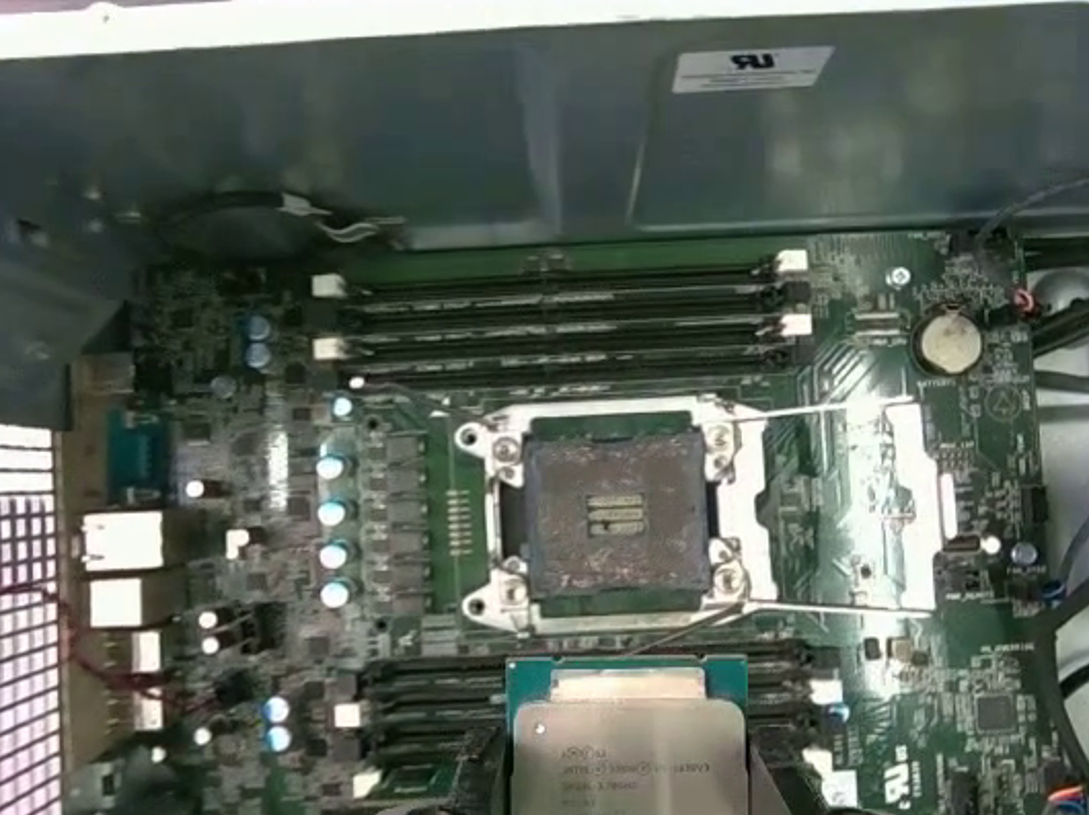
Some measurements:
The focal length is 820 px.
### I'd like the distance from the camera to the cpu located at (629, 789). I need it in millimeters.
149 millimeters.

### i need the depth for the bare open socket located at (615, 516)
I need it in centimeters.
26.7 centimeters.

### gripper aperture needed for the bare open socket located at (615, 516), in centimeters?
8.7 centimeters.

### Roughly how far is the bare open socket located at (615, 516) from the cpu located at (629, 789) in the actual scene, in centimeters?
12.5 centimeters.

